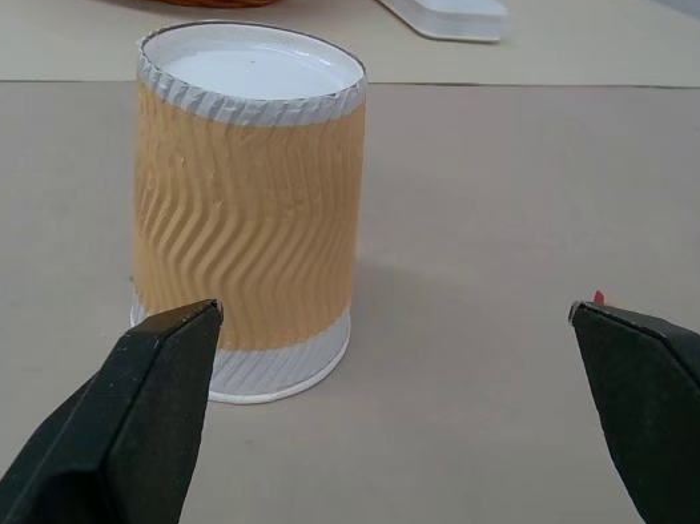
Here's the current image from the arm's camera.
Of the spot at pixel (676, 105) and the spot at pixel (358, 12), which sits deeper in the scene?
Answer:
the spot at pixel (358, 12)
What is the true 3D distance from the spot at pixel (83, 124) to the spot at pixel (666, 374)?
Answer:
29.3 cm
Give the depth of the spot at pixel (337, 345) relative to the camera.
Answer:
17.9 cm
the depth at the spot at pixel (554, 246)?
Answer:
25.1 cm
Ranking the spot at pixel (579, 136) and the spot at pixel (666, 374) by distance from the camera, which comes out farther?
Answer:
the spot at pixel (579, 136)
